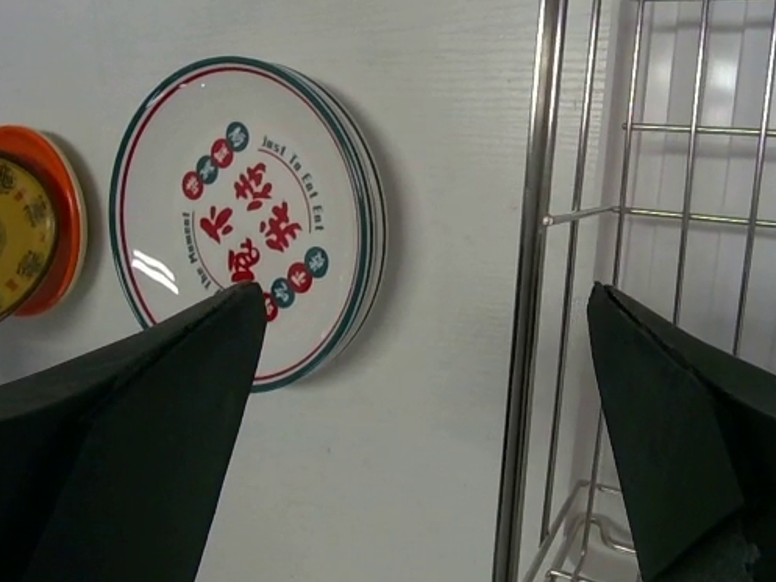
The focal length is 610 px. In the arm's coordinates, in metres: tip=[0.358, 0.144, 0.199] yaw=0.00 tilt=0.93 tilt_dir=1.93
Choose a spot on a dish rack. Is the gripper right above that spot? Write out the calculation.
Dish rack: at (743, 128)
Where the gripper would land: (590, 250)
Offset right in the image ≈ 0.070 m
Offset up in the image ≈ 0.058 m
Image right, in the arm's axes = (cos(yaw), sin(yaw)) = (cos(0.00), sin(0.00)) = (1.000, 0.000)
Image up, in the arm's axes = (-sin(yaw), cos(yaw)) = (0.000, 1.000)
Move = offset right · image right + offset up · image up = 0.070 · (1.000, 0.000) + 0.058 · (0.000, 1.000) = (0.070, 0.058) m
New position = tip + move = (0.358, 0.144) + (0.070, 0.058) = (0.428, 0.202) m
Length of the move = √(0.070² + 0.058²) = 0.091 m
Lined up (within 0.02 m)? 0.091 ≥ 0.02, so no
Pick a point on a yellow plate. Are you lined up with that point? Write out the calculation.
Yellow plate: at (5, 228)
Where the gripper would land: (590, 250)
Offset right in the image ≈ -0.417 m
Offset up in the image ≈ 0.003 m
Image right, in the arm's axes = (cos(yaw), sin(yaw)) = (cos(0.00), sin(0.00)) = (1.000, 0.000)
Image up, in the arm's axes = (-sin(yaw), cos(yaw)) = (0.000, 1.000)
Move = offset right · image right + offset up · image up = -0.417 · (1.000, 0.000) + 0.003 · (0.000, 1.000) = (-0.417, 0.003) m
New position = tip + move = (0.358, 0.144) + (-0.417, 0.003) = (-0.059, 0.147) m
Length of the move = √((-0.417)² + 0.003²) = 0.417 m
Lined up (within 0.02 m)? 0.417 ≥ 0.02, so no
